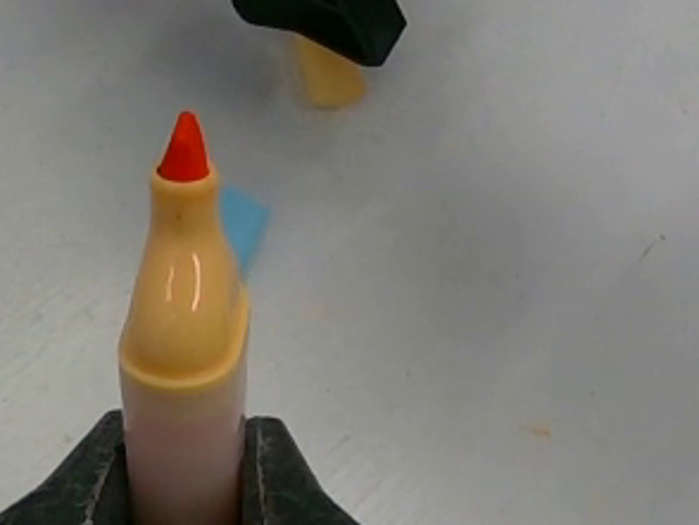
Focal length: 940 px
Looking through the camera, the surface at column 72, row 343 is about 0.31 m away.
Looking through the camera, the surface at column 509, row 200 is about 0.42 m away.
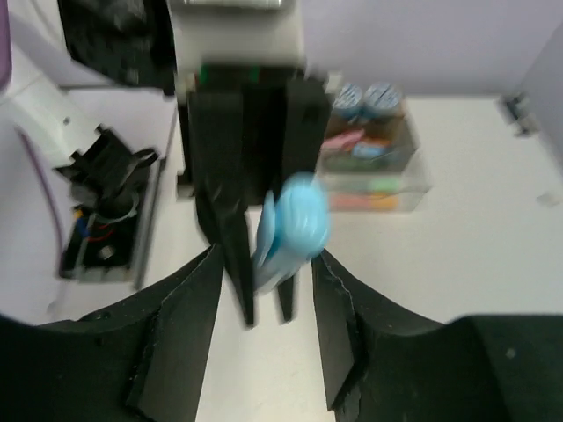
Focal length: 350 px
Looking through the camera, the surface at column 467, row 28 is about 0.64 m away.
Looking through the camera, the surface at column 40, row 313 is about 0.45 m away.
